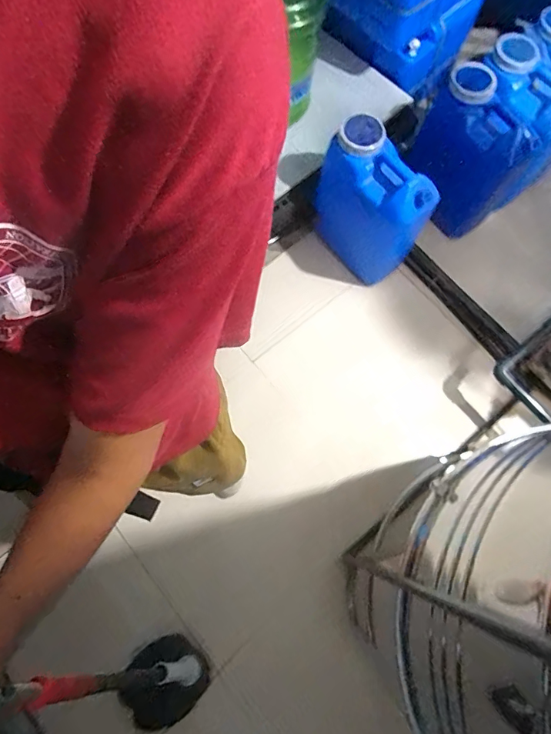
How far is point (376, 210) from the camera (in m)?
1.28
